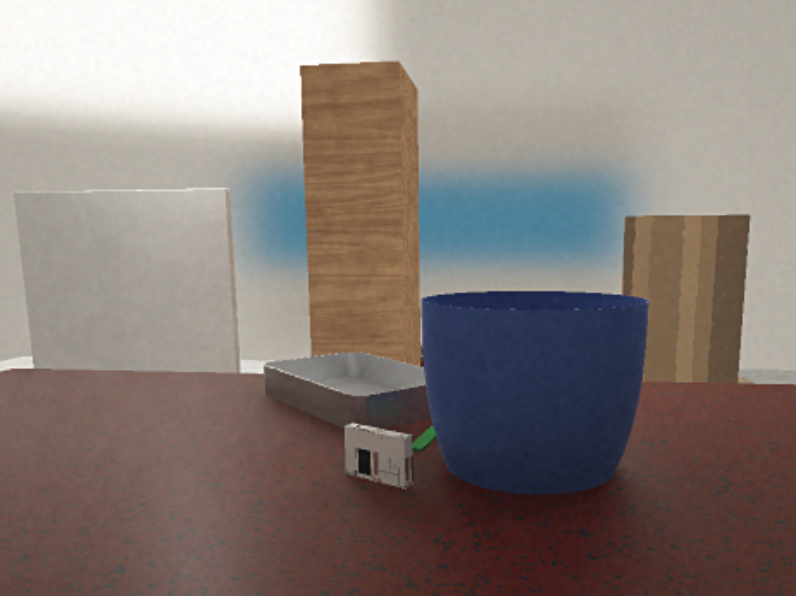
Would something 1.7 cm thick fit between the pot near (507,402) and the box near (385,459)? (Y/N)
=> Y
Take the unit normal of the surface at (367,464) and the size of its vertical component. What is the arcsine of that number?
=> ~0 degrees
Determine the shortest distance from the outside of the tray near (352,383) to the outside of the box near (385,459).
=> ~14.7 cm
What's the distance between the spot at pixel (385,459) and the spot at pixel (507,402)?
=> ~14.8 cm
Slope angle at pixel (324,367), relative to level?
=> ~90 degrees
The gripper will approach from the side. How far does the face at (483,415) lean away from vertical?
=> ~8 degrees
